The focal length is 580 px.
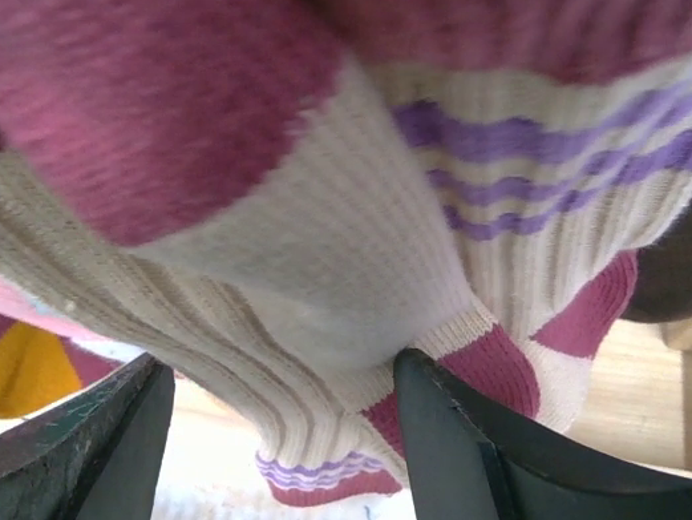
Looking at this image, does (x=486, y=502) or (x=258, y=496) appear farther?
(x=258, y=496)

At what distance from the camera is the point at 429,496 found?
0.115m

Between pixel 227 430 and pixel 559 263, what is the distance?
0.987 feet

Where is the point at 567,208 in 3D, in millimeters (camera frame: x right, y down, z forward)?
(39, -9, 106)

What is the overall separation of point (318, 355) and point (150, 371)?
1.44 inches

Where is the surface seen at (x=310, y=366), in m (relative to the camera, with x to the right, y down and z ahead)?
(-0.008, 0.024, 0.129)

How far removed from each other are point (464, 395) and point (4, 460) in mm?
76

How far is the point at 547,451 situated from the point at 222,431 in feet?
1.059

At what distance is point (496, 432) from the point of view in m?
0.091

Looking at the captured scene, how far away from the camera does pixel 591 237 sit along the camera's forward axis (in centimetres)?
11.7

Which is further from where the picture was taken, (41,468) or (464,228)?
(464,228)

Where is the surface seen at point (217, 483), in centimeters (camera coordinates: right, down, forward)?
(-8.3, 14.3, 35.7)

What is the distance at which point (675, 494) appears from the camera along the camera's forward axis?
44 mm

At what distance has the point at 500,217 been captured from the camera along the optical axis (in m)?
0.104

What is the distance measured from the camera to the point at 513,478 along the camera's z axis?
2.92 inches

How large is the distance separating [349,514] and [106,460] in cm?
27.6

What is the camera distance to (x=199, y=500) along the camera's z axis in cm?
35.3

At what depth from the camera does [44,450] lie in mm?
76

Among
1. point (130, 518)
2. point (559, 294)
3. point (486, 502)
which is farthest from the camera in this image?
point (559, 294)

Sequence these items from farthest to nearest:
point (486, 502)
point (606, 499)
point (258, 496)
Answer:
point (258, 496) → point (486, 502) → point (606, 499)

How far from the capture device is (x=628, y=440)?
13.03 inches

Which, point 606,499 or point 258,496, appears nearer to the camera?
point 606,499
